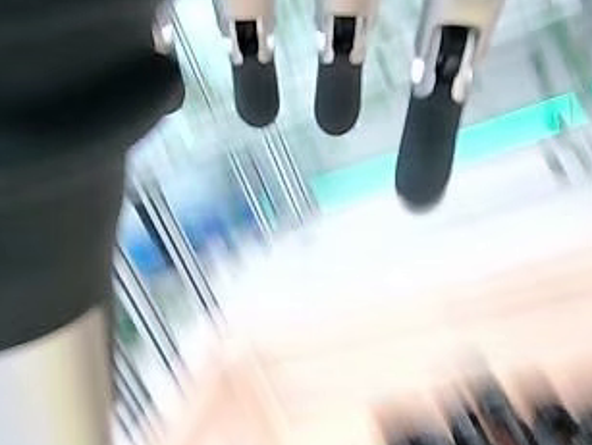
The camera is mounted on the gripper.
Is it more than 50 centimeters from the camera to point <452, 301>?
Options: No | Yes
No
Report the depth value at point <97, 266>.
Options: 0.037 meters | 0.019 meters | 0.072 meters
0.072 meters
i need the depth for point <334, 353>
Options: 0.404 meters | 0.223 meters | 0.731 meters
0.404 meters
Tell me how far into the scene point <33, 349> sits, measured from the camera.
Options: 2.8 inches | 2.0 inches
2.8 inches
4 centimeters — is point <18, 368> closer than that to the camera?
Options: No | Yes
No
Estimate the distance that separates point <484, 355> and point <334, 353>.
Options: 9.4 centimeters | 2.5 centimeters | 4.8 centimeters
9.4 centimeters
